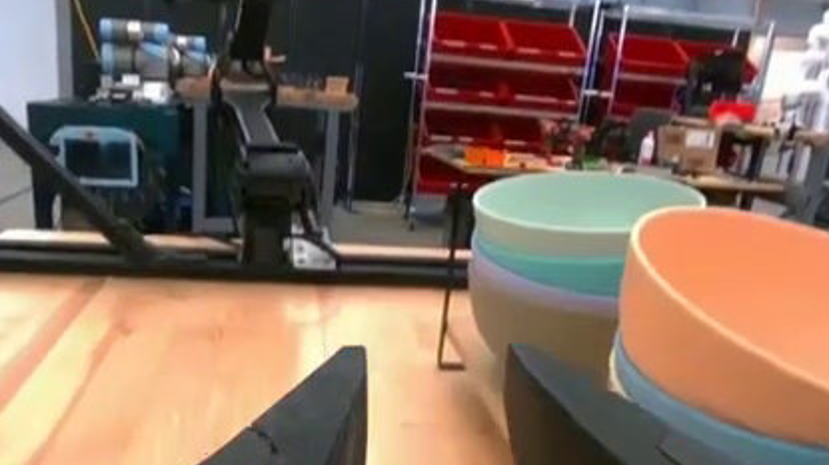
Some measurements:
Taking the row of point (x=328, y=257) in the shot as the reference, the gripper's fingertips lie below it.
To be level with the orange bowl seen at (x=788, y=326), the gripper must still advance 158 millimetres.
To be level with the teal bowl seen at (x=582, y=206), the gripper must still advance 382 millimetres.
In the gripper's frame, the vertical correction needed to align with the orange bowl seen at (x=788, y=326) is 70 millimetres down.
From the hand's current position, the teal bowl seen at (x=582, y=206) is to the right.
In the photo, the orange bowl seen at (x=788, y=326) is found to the right of the gripper.
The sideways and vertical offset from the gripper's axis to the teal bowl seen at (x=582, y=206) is 150 millimetres right and 79 millimetres down.
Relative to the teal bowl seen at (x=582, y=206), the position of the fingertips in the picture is lower.
